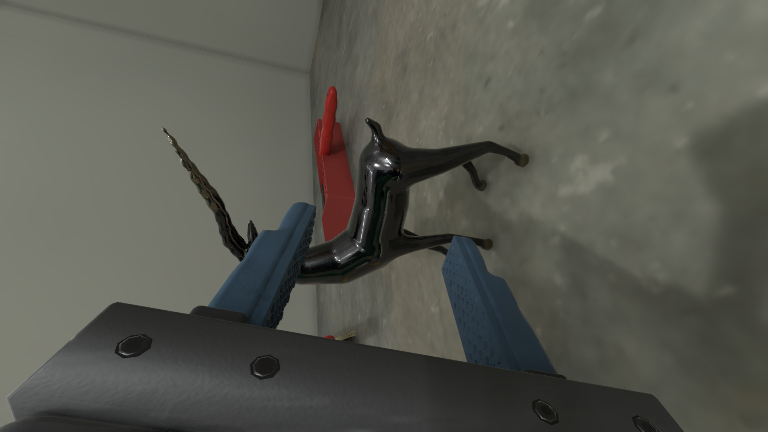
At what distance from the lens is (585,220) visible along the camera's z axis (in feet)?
0.527

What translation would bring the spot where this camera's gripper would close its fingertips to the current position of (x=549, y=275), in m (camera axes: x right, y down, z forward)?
(0.090, 0.022, 0.025)

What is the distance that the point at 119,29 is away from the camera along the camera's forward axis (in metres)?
1.096

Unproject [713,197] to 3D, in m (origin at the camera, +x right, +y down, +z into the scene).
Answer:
(0.116, -0.007, 0.116)

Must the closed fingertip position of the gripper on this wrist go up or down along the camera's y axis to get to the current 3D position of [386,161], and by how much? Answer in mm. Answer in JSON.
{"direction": "up", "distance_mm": 39}

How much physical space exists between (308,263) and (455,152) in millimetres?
107

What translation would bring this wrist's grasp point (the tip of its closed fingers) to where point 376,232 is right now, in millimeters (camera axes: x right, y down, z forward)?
(-3, -1, 38)

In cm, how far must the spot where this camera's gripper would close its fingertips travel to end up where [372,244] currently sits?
4.2

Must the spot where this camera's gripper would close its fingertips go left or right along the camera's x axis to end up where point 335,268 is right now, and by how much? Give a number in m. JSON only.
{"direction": "left", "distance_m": 0.028}

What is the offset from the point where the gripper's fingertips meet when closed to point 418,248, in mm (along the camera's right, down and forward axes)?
(23, 10, 53)

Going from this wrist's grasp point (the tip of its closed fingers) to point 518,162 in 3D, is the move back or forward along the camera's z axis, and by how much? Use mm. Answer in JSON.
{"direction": "forward", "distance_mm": 44}

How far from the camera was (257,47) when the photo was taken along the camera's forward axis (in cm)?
120.8

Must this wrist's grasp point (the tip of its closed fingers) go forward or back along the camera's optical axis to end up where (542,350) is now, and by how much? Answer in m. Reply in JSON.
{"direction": "back", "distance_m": 0.058}

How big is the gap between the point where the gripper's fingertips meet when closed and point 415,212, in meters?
0.186

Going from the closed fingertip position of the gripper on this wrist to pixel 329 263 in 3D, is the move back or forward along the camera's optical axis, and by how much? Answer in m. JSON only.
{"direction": "forward", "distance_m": 0.045}

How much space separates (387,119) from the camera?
43.3cm

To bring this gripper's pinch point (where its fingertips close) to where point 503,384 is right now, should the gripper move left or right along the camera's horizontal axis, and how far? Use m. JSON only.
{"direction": "right", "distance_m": 0.024}

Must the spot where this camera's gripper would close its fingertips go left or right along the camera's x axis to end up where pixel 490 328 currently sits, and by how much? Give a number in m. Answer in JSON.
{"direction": "right", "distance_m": 0.033}

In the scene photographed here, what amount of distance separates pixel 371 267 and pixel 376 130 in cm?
8.1

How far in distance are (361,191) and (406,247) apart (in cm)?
4.5
